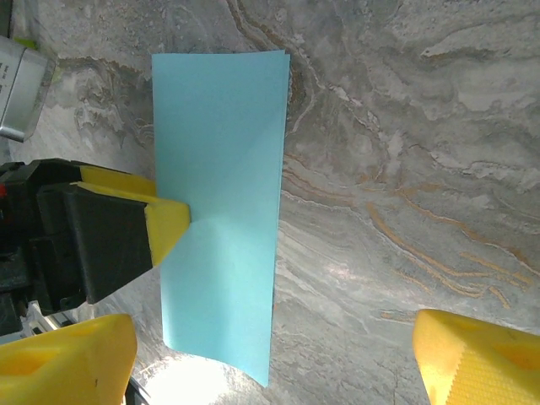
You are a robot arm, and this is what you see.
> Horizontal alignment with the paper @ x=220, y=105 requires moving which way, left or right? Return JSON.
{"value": "left"}
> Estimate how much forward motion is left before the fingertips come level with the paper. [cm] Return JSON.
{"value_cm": 12}
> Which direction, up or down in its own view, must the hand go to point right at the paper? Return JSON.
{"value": "up"}
